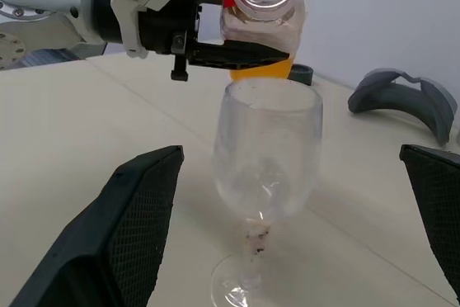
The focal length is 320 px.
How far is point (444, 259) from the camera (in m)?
0.079
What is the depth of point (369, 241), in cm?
32.3
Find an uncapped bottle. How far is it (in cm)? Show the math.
Pixel: (260, 14)
Edges: (222, 15), (304, 15)
Size in the image = 304 - 222 = 82 px
True size ~ 5.7 cm
Depth = focal length * true size / size in the image = 320 * 5.7 / 82 = 22.2 cm
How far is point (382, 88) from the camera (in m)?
0.539
